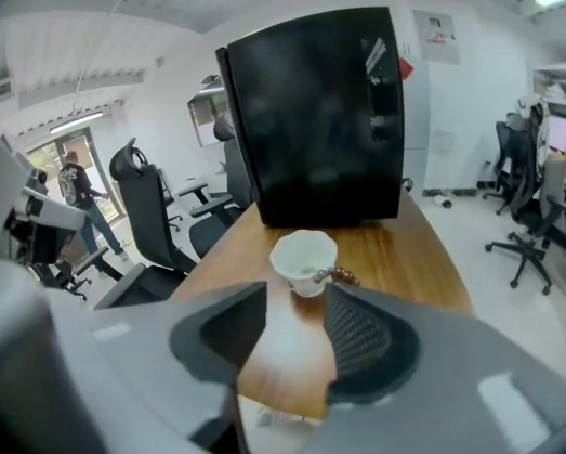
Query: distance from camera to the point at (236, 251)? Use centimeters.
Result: 43.3 centimeters
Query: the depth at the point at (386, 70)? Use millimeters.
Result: 176 millimeters
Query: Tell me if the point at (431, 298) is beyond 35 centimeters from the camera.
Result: no
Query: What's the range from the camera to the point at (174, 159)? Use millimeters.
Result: 2664 millimeters
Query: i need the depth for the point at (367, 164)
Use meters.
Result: 0.297 meters
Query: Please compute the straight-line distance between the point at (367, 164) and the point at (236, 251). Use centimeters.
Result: 38.5 centimeters
